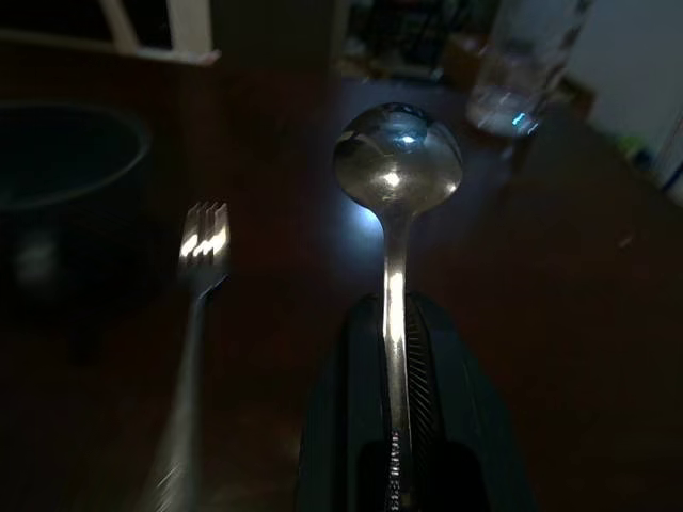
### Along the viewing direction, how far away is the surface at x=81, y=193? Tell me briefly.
Around 17.7 centimeters.

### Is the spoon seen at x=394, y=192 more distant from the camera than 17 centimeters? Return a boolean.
False

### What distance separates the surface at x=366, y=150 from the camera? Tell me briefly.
Roughly 13.4 centimeters.

